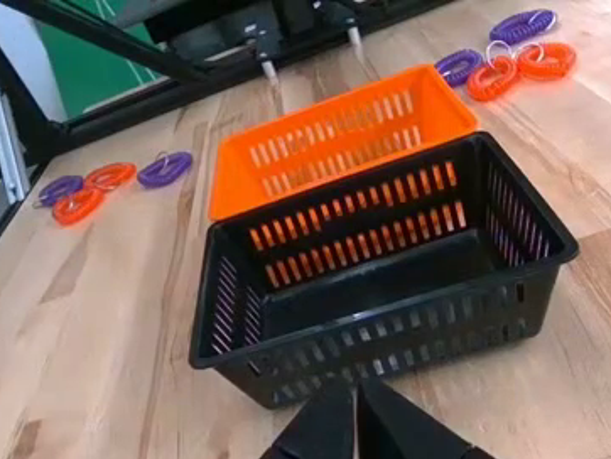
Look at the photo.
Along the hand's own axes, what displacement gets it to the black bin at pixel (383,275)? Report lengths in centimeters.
right: 3.3, down: 3.5, forward: 19.4
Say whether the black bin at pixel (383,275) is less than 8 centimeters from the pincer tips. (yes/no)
No
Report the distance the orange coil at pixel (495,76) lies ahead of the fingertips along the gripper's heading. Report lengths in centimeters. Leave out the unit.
38.7
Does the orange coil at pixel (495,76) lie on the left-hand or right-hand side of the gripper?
right
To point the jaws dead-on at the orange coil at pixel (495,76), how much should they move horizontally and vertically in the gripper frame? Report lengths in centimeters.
right: 14.5, up: 7.4
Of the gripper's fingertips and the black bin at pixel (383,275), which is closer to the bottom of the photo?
The gripper's fingertips
